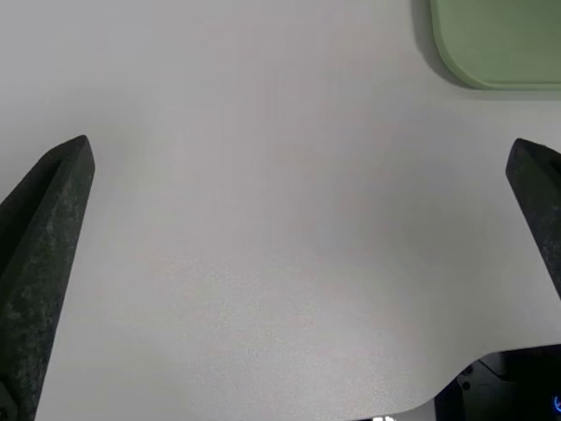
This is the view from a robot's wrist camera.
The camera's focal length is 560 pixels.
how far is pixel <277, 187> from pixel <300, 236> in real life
2.7 cm
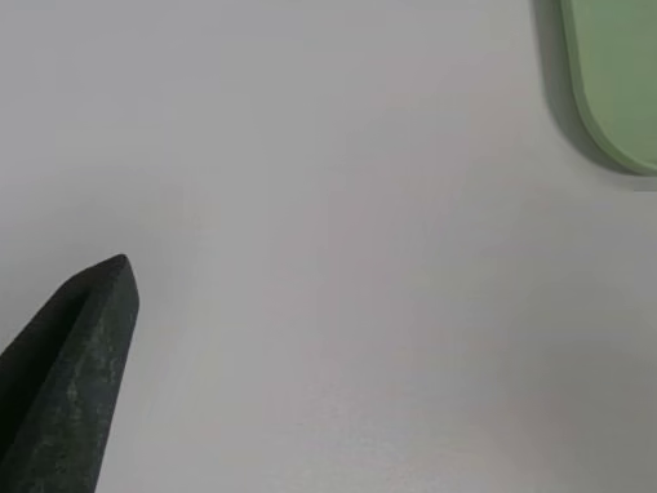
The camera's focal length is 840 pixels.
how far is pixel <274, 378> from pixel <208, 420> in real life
2.5 cm
